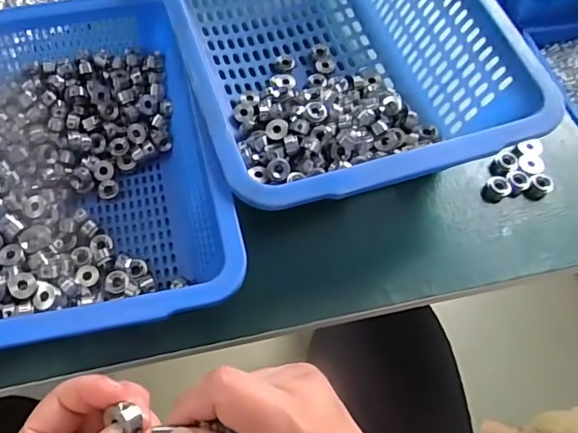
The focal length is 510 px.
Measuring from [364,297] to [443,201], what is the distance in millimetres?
121

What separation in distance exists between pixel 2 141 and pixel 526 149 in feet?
1.589

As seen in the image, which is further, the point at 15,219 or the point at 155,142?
the point at 155,142

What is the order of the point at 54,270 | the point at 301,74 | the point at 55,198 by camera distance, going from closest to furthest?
1. the point at 54,270
2. the point at 55,198
3. the point at 301,74

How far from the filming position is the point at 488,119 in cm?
48.2

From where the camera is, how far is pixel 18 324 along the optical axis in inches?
13.32

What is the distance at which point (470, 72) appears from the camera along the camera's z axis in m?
0.488

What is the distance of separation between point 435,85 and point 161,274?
0.317 meters

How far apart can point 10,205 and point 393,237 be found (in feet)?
1.086

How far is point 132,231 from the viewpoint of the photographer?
17.51 inches

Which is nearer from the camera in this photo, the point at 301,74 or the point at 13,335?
the point at 13,335

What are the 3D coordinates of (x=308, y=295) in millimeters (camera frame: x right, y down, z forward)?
(14, 67, 457)

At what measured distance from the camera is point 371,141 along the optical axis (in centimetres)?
47.7

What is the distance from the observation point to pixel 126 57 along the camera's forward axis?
1.550ft

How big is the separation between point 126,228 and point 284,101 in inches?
7.67

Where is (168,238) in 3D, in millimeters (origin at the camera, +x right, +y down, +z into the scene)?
(-108, 20, 444)

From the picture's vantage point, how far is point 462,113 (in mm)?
503

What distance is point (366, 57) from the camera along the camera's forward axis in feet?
1.870

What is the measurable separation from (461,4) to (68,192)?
39.2 centimetres

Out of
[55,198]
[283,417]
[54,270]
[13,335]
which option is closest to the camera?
[283,417]

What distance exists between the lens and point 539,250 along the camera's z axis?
0.492 metres

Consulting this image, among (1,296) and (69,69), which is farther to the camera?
(69,69)

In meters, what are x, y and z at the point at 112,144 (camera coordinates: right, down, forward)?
(-0.167, -0.068, 0.460)
